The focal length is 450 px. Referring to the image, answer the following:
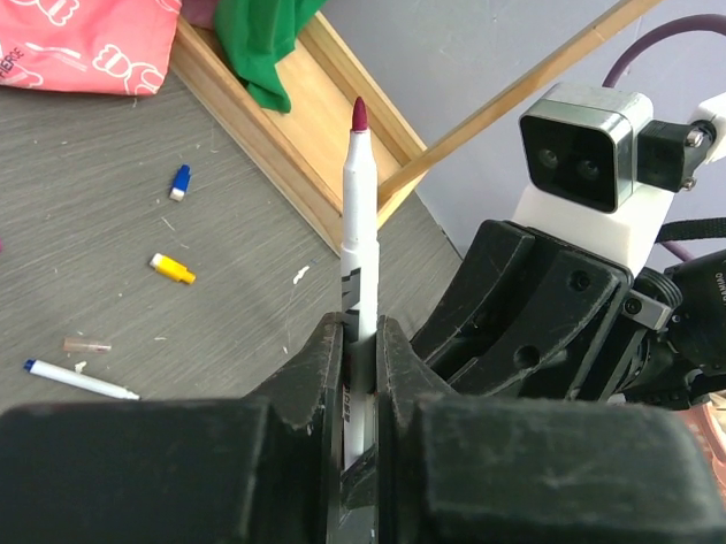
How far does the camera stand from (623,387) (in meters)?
0.209

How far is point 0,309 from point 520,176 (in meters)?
0.636

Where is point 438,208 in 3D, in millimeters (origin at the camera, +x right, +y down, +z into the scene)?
(128, -107, 764)

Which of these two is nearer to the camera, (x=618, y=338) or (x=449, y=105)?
(x=618, y=338)

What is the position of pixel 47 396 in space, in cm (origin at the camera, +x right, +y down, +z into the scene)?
(-23.5, 9.3, 33.1)

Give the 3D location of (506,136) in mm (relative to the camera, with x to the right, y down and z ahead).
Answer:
(210, -198, 657)

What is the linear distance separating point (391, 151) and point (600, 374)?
0.564 m

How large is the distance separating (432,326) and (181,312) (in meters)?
0.303

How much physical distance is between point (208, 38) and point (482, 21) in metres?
0.356

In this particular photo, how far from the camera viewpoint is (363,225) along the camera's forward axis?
0.112 m

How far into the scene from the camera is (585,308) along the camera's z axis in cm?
15.5

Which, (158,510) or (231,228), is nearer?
(158,510)

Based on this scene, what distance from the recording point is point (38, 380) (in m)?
0.331

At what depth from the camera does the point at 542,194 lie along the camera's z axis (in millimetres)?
189

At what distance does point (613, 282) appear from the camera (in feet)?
0.502

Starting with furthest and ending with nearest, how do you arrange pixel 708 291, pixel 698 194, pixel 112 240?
pixel 698 194 → pixel 112 240 → pixel 708 291

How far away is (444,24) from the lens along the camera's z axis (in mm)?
629

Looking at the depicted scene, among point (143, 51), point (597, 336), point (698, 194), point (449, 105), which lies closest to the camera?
point (597, 336)

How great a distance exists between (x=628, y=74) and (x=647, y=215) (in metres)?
0.492

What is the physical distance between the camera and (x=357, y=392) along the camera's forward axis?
13.3 centimetres

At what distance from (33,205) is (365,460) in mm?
373

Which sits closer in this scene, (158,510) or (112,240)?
(158,510)

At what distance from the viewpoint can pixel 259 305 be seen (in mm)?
469
